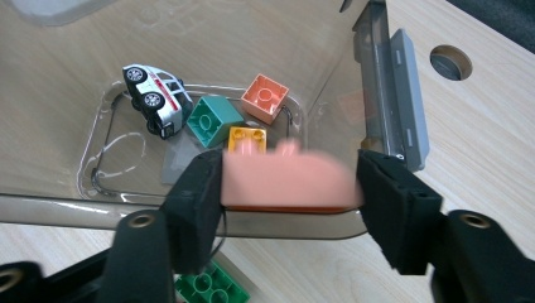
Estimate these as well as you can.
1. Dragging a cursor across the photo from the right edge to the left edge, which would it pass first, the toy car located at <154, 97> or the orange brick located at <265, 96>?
the orange brick
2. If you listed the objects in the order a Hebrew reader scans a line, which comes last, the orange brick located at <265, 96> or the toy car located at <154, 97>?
the toy car
